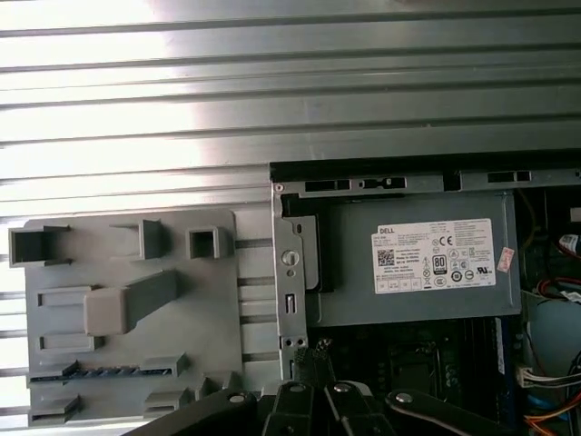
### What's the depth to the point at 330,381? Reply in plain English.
Measured from the camera, the point at 330,381 is 12.6cm away.

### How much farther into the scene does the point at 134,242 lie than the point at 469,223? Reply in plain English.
The difference in camera distance, the point at 134,242 minus the point at 469,223, is 14.3cm.

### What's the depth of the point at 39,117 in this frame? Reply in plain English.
The point at 39,117 lies at roughly 38.0cm from the camera.

